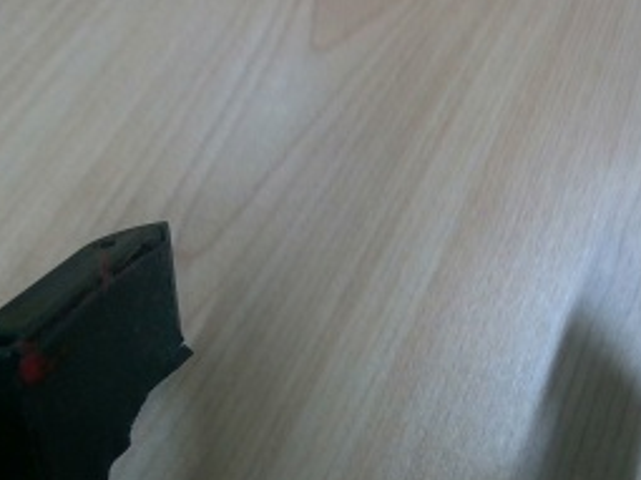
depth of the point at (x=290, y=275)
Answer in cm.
Somewhere near 11.1 centimeters.
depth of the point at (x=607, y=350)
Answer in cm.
Somewhere near 10.2 centimeters.
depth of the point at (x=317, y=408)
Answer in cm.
Somewhere near 10.1 centimeters.
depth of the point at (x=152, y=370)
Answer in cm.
Somewhere near 8.6 centimeters.
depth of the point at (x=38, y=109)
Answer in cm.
Somewhere near 12.8 centimeters.
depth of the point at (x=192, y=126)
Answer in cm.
Somewhere near 12.4 centimeters.
